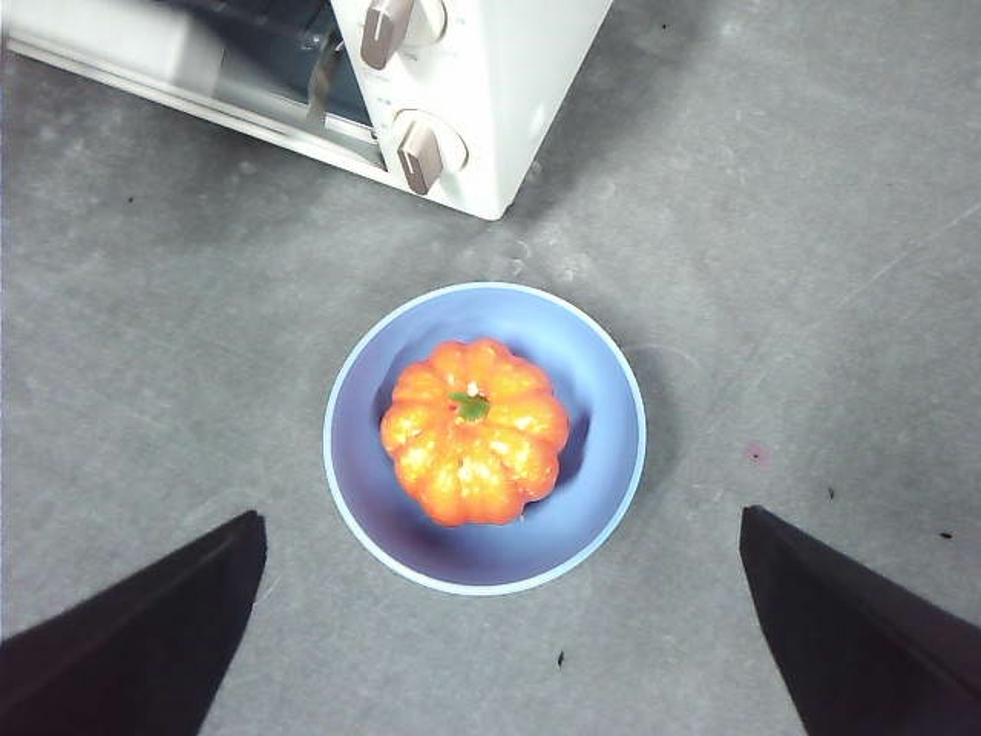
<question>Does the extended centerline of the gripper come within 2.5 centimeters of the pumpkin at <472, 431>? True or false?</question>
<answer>False.</answer>
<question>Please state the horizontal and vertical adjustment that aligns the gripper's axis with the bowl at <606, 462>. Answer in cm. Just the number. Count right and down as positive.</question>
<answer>(+4.6, +8.2)</answer>
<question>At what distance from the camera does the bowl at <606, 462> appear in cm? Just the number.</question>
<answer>31.3</answer>
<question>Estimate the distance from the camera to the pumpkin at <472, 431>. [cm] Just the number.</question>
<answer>28.6</answer>
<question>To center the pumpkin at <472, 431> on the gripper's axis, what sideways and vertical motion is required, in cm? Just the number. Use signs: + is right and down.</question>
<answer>(-1.3, +5.7)</answer>
